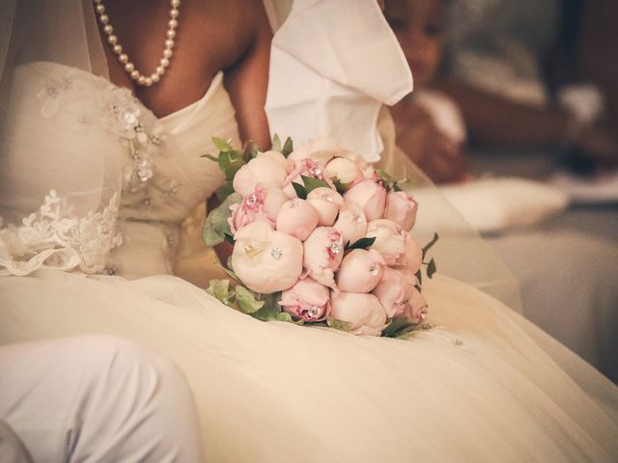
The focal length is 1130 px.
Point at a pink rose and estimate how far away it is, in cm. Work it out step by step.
Pixel: (266, 258)
Opposite edges: (236, 233), (295, 281)
Size in the image = √((295 - 236)² + (281 - 233)²) = 76 px
Physical size ≈ 7.0 cm
Depth = focal length · physical size / size in the image = 1130 · 7.0 / 76 = 104.1 cm
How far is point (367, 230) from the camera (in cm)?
109.4
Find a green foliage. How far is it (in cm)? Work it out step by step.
Pixel: (398, 328)
Opposite edges: (381, 334), (416, 325)
Size in the image = √((416 - 381)² + (334 - 325)²) = 36 px
Physical size ≈ 3.6 cm
Depth = focal length · physical size / size in the image = 1130 · 3.6 / 36 = 113.0 cm
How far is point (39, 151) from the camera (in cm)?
111.3
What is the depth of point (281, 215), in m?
1.052
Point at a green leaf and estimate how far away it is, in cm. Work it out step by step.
Pixel: (219, 221)
Opposite edges: (207, 245), (235, 193)
Size in the image = √((235 - 207)² + (245 - 193)²) = 59 px
Physical size ≈ 5.9 cm
Depth = focal length · physical size / size in the image = 1130 · 5.9 / 59 = 113.0 cm
